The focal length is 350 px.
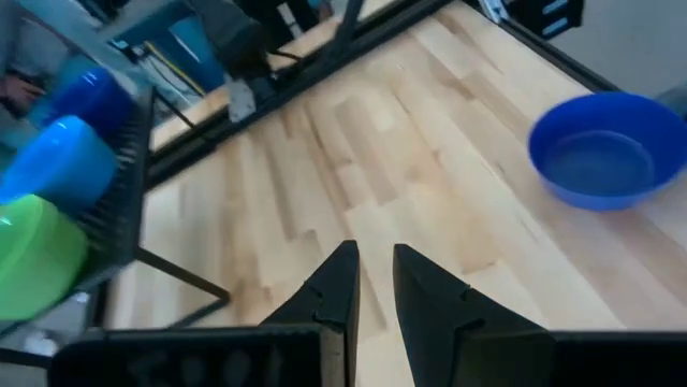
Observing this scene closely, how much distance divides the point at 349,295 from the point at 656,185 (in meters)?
0.354

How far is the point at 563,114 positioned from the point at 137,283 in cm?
60.8

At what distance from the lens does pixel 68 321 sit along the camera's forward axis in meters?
0.497

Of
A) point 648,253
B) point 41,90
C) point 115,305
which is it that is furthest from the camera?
point 41,90

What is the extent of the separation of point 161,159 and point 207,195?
6.39 inches

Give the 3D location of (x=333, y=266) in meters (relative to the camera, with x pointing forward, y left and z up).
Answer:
(0.087, 0.003, -0.017)

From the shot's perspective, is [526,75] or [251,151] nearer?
[526,75]

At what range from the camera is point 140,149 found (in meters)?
0.425

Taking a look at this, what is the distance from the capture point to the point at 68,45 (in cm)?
142.5

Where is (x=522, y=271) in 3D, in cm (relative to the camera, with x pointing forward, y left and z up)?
(32.2, -16.4, -6.9)

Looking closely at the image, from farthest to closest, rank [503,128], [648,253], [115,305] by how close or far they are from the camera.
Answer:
[115,305]
[503,128]
[648,253]

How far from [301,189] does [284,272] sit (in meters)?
0.121

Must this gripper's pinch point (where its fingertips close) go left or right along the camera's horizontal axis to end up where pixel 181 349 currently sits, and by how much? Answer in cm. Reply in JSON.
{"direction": "left", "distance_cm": 2.7}

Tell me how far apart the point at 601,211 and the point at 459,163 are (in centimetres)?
14.7

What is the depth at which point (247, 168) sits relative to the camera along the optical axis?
0.568 meters

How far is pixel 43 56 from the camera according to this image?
1.373 m

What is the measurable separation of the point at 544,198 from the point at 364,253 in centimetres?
19.7

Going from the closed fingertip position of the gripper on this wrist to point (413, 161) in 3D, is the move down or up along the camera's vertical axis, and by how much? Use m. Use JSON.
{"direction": "up", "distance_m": 0.063}

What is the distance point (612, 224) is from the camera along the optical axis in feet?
1.023

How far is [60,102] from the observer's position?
49.9cm

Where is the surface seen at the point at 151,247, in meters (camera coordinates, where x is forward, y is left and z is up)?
(0.561, 0.316, -0.082)

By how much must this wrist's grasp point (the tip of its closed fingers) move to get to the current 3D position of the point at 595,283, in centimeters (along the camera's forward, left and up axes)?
(18.5, -20.3, -5.5)

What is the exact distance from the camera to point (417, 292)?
7.9 cm

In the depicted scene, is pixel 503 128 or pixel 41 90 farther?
pixel 41 90

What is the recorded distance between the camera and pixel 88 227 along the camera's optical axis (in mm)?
379

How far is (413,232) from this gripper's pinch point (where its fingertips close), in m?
0.287

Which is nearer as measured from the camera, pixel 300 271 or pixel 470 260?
pixel 470 260
